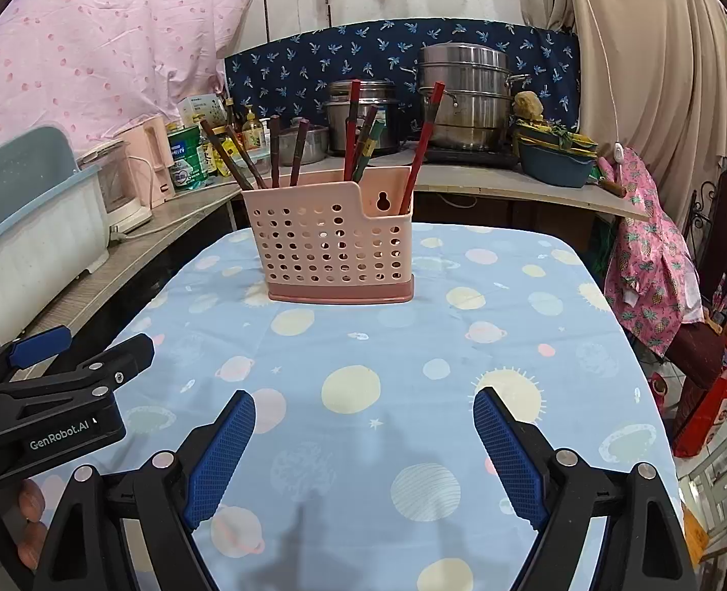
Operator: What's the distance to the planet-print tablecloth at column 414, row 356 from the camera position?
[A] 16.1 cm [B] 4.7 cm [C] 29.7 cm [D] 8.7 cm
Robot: [C] 29.7 cm
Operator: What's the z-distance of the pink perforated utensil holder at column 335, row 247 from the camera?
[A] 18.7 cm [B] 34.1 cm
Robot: [B] 34.1 cm
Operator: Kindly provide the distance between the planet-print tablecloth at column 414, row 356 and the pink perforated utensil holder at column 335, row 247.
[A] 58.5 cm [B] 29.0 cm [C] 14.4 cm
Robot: [C] 14.4 cm
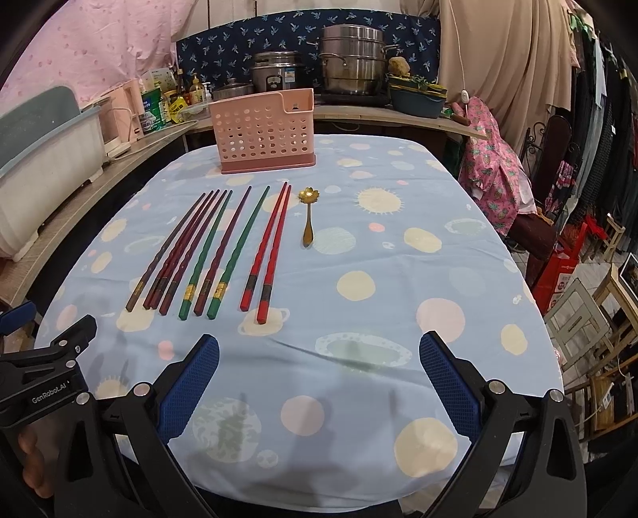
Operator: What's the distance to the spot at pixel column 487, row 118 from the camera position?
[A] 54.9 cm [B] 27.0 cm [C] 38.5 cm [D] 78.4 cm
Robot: [D] 78.4 cm
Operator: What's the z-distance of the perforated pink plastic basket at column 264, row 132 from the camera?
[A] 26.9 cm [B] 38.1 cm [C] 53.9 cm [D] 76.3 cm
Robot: [B] 38.1 cm
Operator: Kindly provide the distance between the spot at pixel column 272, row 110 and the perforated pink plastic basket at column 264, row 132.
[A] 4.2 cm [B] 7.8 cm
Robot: [A] 4.2 cm
